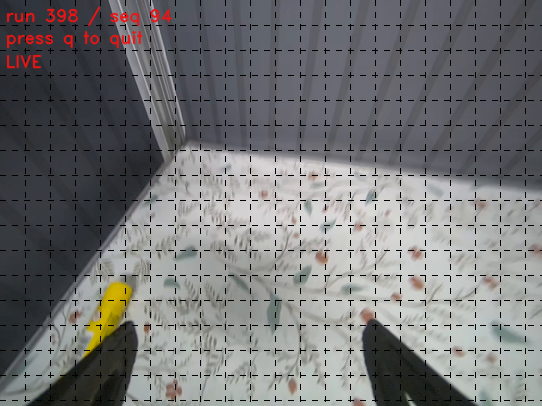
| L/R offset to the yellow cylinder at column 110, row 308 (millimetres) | left by 140 |
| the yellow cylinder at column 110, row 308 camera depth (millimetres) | 235 |
